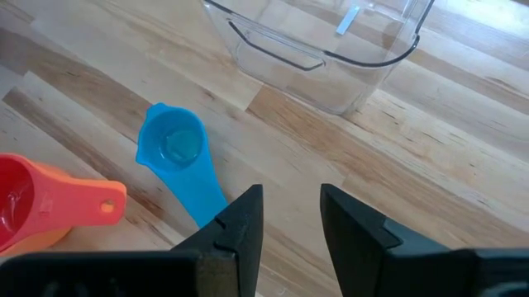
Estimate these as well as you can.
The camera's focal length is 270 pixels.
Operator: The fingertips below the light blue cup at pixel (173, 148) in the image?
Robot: Yes
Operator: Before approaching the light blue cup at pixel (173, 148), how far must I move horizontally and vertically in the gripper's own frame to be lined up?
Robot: Left by 104 mm, down by 35 mm
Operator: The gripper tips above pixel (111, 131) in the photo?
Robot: No
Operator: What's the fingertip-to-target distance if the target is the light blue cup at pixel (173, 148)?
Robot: Approximately 183 mm
